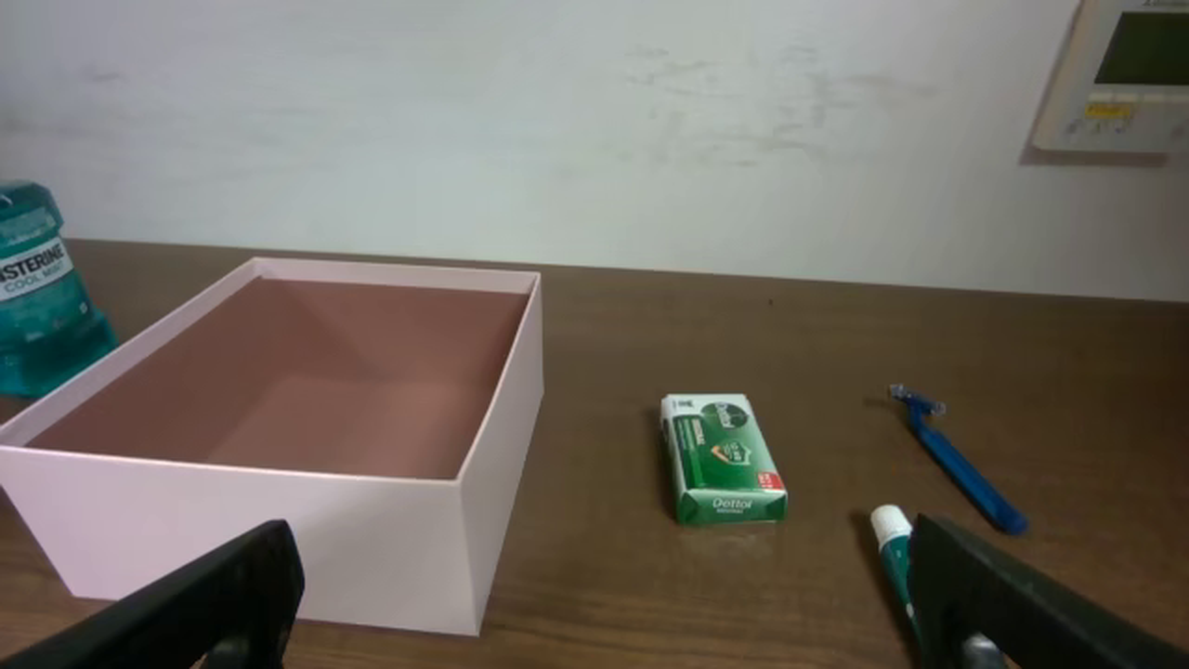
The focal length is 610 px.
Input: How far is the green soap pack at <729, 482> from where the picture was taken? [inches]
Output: Relative to the camera, the green soap pack at <729, 482> sits at a depth of 12.4in.
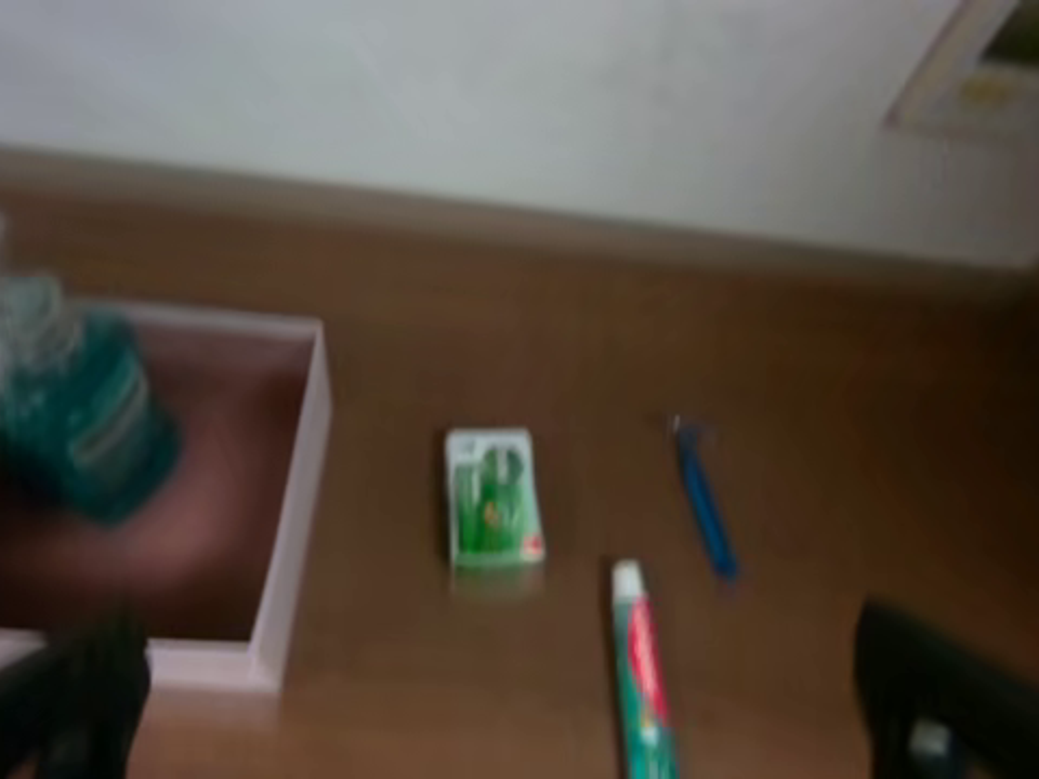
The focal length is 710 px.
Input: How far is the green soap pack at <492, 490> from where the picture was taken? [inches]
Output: Relative to the camera, the green soap pack at <492, 490> sits at a depth of 17.4in.
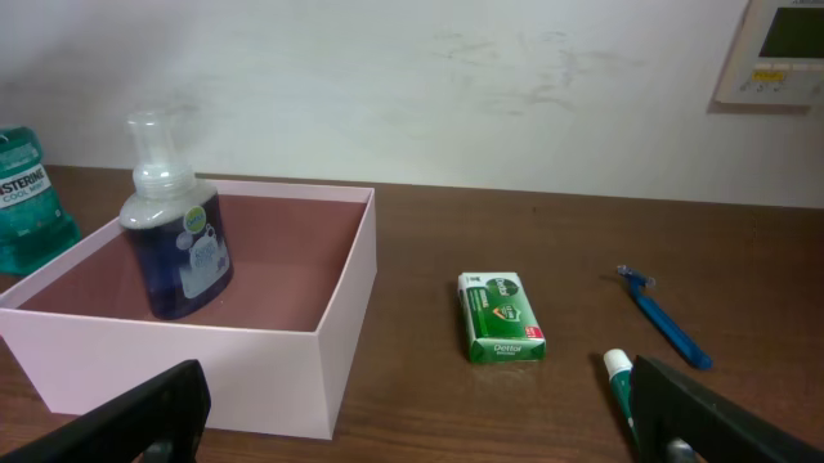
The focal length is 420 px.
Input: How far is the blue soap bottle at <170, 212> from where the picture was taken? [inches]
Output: Relative to the camera, the blue soap bottle at <170, 212> sits at a depth of 12.5in.
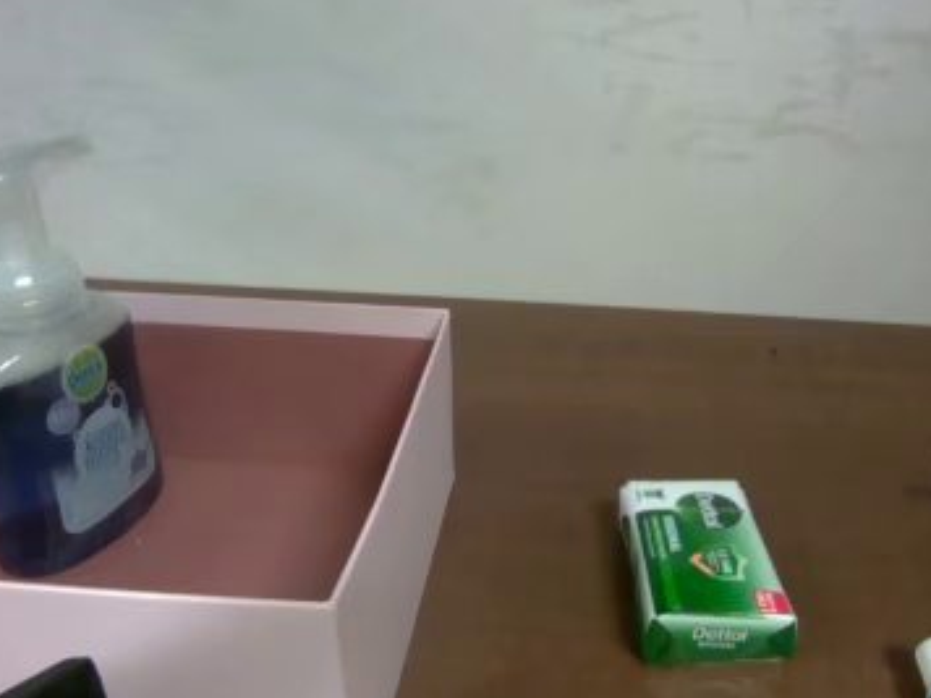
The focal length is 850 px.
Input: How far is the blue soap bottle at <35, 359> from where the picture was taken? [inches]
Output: Relative to the camera, the blue soap bottle at <35, 359> sits at a depth of 12.5in.
